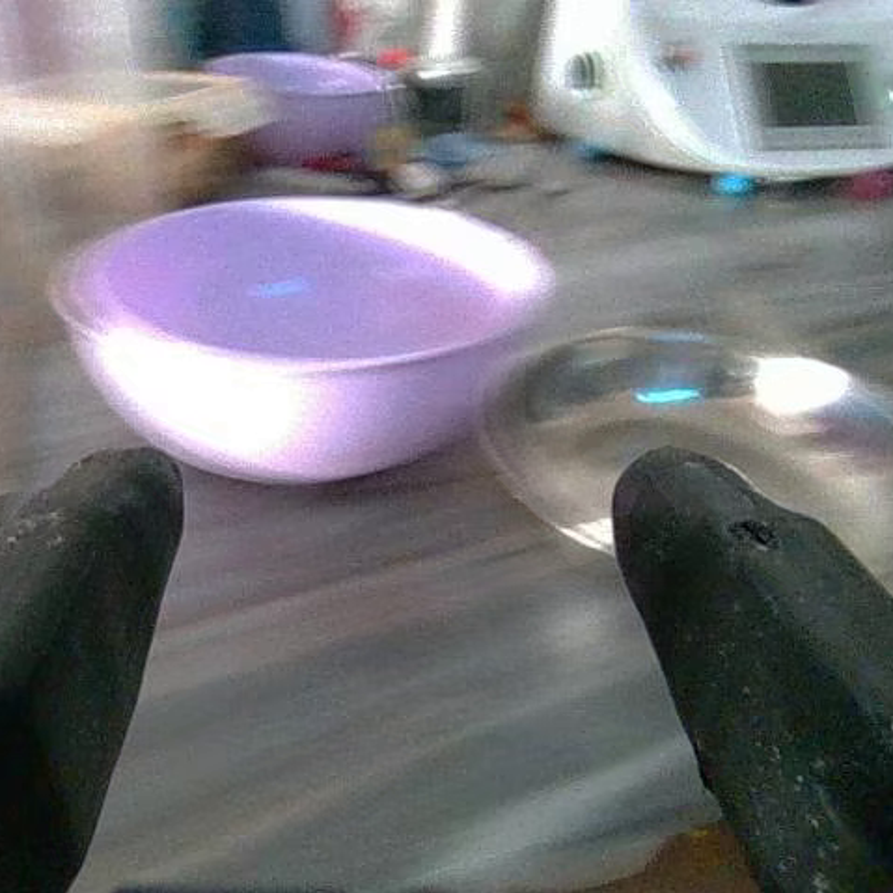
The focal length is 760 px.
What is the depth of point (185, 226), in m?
0.28
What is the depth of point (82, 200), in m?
0.35
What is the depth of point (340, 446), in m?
0.21
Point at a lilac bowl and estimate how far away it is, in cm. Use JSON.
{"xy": [282, 340], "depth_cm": 28.8}
